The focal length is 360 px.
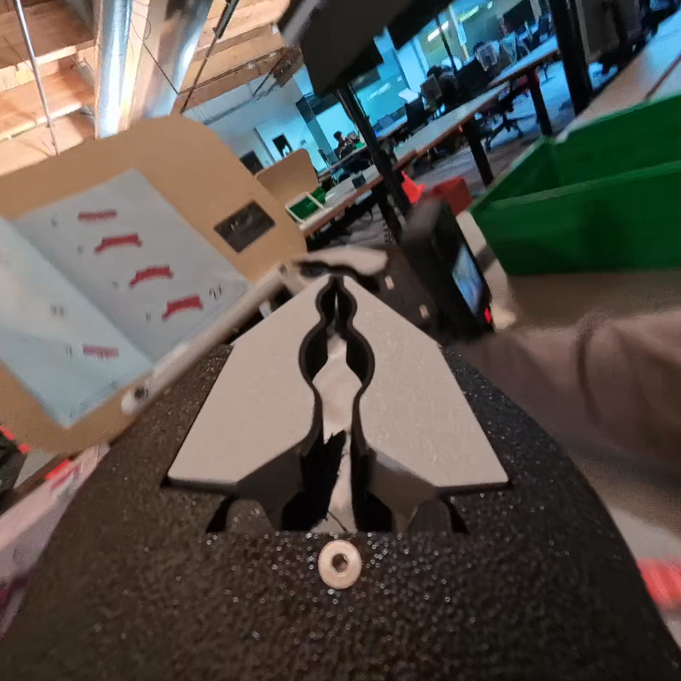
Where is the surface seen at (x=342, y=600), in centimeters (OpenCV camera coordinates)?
(0.0, 3.3, 4.9)

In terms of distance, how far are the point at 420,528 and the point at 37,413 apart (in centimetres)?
33.2

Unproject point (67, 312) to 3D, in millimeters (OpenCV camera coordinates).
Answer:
(-231, -25, 298)

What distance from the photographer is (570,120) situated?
11.581 ft

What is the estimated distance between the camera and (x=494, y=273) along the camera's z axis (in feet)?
1.62

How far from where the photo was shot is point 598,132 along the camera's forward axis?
456mm

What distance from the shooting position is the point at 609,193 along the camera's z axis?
0.32 m

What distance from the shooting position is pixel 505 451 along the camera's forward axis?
0.235 feet

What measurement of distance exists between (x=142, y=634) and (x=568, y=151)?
64.0 centimetres

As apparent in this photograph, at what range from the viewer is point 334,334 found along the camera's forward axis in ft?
1.97

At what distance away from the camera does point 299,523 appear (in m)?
0.32

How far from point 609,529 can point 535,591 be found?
0.80 inches

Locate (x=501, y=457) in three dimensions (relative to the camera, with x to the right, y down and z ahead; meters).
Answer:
(0.031, 0.022, 0.071)

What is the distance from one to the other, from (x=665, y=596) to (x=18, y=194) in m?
0.52

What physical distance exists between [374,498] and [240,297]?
0.763 feet

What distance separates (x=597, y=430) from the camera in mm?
229

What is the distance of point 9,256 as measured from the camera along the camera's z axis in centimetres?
26.4

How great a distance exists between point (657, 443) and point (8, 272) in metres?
0.44
